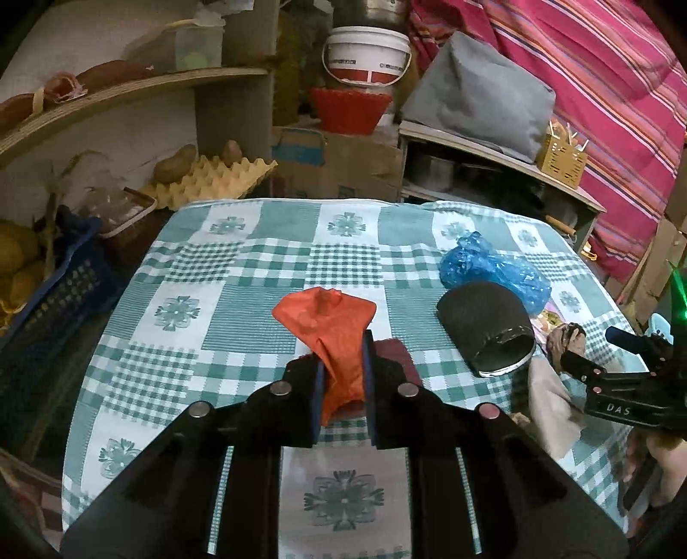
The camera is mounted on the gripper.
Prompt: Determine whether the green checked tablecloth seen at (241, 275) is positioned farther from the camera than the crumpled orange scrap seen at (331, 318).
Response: Yes

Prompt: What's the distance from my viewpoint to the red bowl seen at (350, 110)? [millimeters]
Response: 611 mm, roughly.

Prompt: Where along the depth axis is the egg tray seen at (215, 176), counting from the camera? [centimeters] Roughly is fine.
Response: Around 56 cm.

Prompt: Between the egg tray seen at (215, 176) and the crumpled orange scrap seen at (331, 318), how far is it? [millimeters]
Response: Approximately 594 mm.

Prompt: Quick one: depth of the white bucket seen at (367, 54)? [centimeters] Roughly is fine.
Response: Looks like 64 cm.

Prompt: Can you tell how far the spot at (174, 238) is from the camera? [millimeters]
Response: It's about 293 mm away.

